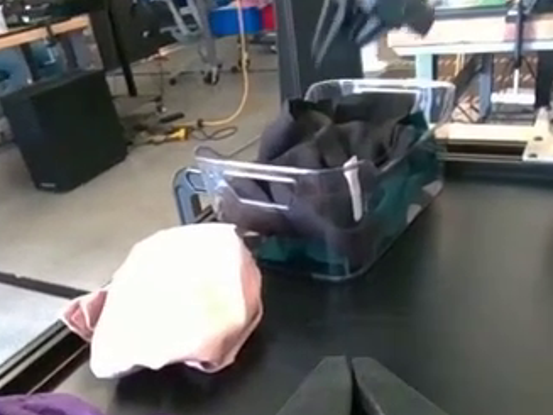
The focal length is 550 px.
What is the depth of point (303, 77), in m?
3.478
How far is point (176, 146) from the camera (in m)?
3.838
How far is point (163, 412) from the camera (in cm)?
36.9
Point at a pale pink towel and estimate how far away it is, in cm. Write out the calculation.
Location: (173, 312)
Edge pixels: (90, 356), (255, 263)
Size in pixels = sqrt((255 - 90)^2 + (356 - 263)^2) = 189 px
Real size: about 13.8 cm
Depth = focal length * real size / size in pixels = 550 * 13.8 / 189 = 40.2 cm
